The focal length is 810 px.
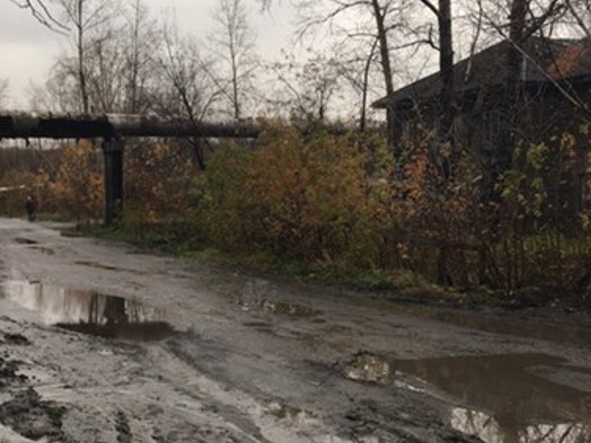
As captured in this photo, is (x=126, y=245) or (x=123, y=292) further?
(x=126, y=245)

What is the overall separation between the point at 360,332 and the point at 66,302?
5.88 m

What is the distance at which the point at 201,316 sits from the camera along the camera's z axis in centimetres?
1262

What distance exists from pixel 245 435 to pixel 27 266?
15.9 m

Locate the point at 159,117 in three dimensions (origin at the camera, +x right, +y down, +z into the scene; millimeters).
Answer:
(-5495, -4215, 32540)

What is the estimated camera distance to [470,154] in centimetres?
1710

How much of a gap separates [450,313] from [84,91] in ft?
124

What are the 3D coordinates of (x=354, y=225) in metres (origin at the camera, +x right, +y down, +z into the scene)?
(1.32, 0.09, 18.18)

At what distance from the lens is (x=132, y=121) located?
33293mm

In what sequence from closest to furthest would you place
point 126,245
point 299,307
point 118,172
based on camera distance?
point 299,307, point 126,245, point 118,172

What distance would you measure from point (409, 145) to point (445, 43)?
4.78 meters

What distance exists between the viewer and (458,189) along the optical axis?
15.4m

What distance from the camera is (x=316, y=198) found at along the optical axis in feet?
63.0

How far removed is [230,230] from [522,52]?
9300 millimetres

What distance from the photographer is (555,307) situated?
13077 millimetres

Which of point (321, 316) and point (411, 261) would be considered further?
point (411, 261)

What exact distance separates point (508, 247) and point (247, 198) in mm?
8921

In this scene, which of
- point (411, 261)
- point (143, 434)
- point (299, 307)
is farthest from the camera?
point (411, 261)

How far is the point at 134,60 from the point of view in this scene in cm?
5131

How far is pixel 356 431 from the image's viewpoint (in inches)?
265

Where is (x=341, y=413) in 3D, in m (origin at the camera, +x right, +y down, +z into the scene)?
(0.42, 1.73, 7.24)

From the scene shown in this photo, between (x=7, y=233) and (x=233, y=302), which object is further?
(x=7, y=233)

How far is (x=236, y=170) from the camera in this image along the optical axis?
2235cm
